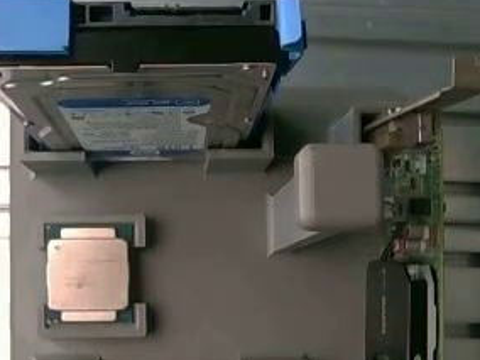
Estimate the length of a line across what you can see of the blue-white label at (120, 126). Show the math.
Real size ≈ 5.8 cm
Opposite edges: (70, 126), (205, 126)
Apparent size = 205 − 70 = 135 px
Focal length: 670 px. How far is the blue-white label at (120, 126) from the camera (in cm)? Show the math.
Depth = focal length × real size ÷ apparent size = 670 × 5.8 ÷ 135 = 28.8 cm
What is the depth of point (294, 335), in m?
0.361
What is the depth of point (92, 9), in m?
0.219
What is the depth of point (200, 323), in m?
0.361
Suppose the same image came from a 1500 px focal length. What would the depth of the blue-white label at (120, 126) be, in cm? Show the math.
Depth = focal length × real size ÷ apparent size = 1500 × 5.8 ÷ 135 = 64.4 cm
